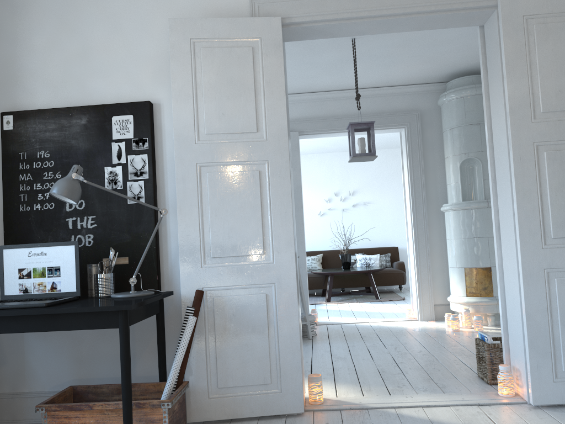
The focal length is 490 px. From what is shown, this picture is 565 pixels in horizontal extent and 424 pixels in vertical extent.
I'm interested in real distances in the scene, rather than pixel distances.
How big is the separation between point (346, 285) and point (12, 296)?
6792 mm

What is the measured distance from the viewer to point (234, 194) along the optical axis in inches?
112

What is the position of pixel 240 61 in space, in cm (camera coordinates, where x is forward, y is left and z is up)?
(289, 25, 94)

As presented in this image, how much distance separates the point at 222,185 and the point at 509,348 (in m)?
2.06

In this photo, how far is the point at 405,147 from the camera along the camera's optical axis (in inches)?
233

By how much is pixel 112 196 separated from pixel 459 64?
13.2 ft

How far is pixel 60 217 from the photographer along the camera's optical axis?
2.98 m

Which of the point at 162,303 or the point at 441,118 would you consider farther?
the point at 441,118

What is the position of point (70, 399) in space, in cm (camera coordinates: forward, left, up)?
(265, 114, -96)

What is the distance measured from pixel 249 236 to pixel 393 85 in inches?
148

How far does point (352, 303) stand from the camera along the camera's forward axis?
7795mm

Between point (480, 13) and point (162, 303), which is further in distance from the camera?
point (480, 13)

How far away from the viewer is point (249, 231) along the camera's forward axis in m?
2.84

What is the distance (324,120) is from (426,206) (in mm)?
1603

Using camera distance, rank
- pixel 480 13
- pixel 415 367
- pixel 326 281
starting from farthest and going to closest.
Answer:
pixel 326 281, pixel 415 367, pixel 480 13

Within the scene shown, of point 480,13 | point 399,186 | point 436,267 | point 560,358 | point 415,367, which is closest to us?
point 560,358

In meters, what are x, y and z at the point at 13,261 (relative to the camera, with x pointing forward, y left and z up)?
(2.64, 1.45, -0.22)

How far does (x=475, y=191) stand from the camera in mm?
5394

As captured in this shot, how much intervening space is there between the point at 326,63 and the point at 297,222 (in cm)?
186

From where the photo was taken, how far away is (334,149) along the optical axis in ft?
31.6

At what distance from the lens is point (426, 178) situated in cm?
589

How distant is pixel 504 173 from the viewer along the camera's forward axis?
294cm

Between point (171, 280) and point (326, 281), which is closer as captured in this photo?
point (171, 280)
